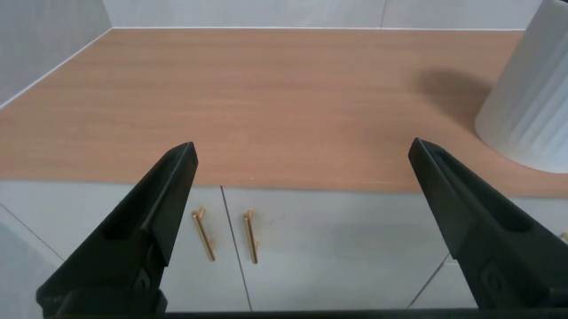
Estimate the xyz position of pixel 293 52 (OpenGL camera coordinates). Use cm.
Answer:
(2.3, 27.2, -71.2)

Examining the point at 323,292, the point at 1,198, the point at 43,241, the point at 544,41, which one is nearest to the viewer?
the point at 544,41

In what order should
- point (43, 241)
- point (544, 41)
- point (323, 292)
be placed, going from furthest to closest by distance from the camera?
point (323, 292), point (43, 241), point (544, 41)

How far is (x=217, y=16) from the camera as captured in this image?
81.8cm

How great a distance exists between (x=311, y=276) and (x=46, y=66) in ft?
2.451

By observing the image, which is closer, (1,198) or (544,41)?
(544,41)

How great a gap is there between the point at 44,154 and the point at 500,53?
98.4 centimetres

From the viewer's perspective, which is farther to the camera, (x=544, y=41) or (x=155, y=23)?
(x=155, y=23)

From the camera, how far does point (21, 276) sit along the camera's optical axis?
1.913 feet

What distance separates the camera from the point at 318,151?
17.15 inches

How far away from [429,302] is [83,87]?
971mm

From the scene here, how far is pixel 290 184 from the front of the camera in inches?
15.49

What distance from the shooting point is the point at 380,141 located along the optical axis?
45.5cm

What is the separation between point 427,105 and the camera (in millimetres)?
535

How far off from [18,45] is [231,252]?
58.6 centimetres

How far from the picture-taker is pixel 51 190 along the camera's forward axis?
1.417 ft

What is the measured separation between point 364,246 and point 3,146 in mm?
622

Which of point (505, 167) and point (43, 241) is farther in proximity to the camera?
point (43, 241)

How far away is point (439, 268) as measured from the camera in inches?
23.99

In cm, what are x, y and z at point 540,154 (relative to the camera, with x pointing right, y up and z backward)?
(35.5, 1.2, -39.7)

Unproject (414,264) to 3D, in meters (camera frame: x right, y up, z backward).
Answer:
(0.269, -0.208, -0.591)

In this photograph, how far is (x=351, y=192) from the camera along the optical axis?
0.414 m

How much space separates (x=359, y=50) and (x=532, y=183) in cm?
48.6
